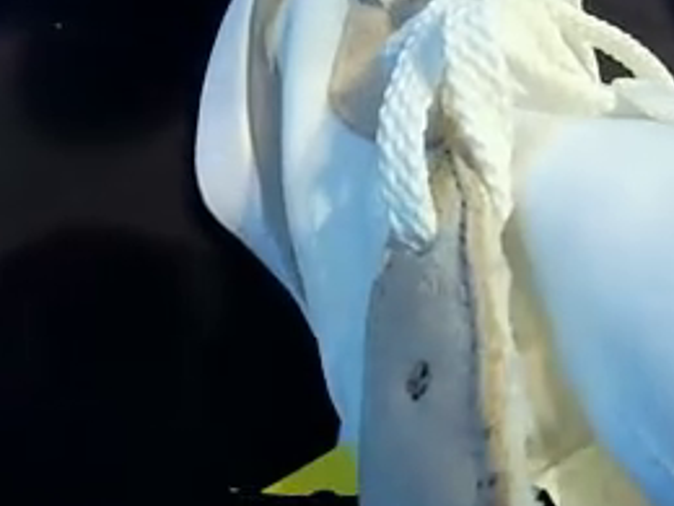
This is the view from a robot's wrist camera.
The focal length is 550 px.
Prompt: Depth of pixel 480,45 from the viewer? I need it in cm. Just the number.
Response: 8.1

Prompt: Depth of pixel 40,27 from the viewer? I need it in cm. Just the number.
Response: 16.1

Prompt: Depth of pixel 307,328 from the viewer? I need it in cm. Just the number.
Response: 17.2

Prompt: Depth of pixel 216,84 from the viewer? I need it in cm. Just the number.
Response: 13.1

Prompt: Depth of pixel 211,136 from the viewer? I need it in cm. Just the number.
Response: 13.1

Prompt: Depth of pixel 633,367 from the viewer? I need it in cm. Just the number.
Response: 6.1

